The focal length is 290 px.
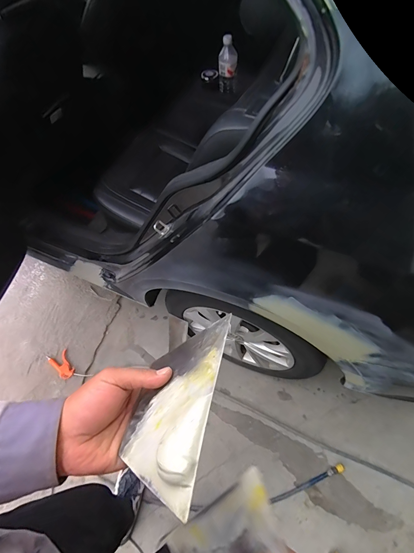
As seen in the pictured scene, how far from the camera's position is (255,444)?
1172mm

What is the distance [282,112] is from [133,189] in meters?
0.839

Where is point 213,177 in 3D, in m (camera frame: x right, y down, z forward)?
(0.015, -0.213, 0.625)

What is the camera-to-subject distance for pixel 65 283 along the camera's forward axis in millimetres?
1606

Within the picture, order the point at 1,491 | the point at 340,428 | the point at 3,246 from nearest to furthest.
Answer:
the point at 1,491 < the point at 3,246 < the point at 340,428

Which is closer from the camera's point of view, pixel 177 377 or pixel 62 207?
pixel 177 377

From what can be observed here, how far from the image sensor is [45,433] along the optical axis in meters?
0.263

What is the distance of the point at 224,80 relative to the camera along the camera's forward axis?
3.813 ft

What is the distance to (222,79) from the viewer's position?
1.159 metres

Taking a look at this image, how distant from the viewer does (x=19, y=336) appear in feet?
4.821

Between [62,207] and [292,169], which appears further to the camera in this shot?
[62,207]

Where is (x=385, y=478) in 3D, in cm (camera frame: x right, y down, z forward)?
(66.7, 75.6, 108.5)

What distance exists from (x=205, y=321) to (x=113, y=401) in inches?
32.21

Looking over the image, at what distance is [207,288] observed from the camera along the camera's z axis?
73.4 cm

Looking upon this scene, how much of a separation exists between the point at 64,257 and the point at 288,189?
1128 millimetres

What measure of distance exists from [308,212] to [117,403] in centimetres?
43.8

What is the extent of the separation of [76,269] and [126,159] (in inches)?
21.21

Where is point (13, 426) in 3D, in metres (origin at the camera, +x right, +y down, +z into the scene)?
(-0.176, 0.136, 0.264)

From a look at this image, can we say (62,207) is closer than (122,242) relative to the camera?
No

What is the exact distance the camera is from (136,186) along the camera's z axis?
1234 mm

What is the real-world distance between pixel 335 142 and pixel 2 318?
170.6 centimetres

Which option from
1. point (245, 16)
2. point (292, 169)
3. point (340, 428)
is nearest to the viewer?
point (292, 169)

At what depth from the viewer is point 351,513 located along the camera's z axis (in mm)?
1047
